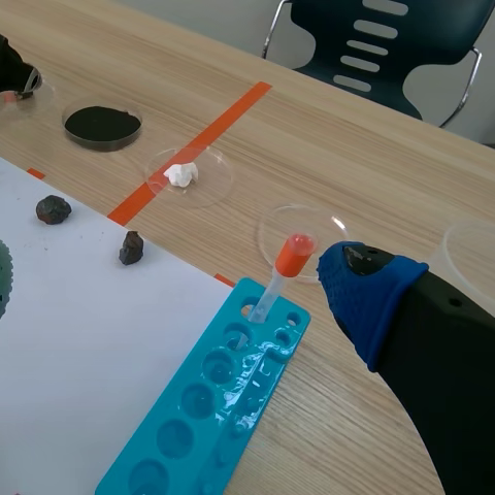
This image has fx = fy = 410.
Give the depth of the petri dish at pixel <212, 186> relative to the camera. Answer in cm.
41.5 cm
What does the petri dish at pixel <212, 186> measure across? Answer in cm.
9.2 cm
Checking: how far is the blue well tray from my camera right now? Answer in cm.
19.7 cm
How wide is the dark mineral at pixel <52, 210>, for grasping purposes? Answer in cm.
2.6 cm
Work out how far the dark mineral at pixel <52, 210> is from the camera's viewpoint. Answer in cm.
35.3 cm
